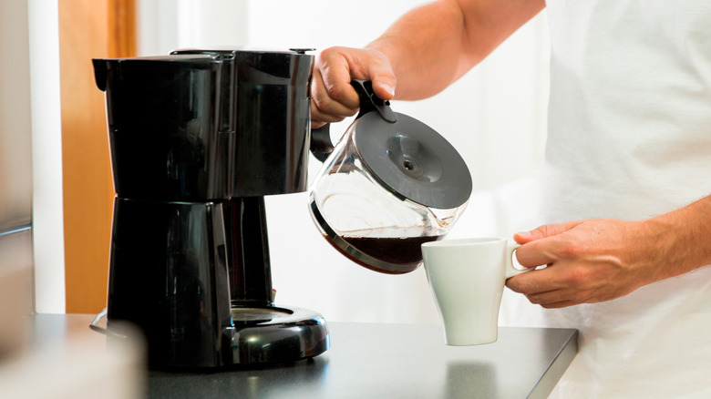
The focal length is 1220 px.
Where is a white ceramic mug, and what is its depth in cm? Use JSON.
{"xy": [469, 285], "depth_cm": 117.6}
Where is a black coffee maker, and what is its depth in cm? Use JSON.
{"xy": [205, 202], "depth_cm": 116.3}
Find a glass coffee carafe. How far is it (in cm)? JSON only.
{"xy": [386, 187], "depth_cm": 116.2}
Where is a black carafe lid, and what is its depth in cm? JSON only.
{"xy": [409, 155], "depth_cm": 123.0}
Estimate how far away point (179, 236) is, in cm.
115.1
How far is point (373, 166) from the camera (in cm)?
117.0
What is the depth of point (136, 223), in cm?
116.4
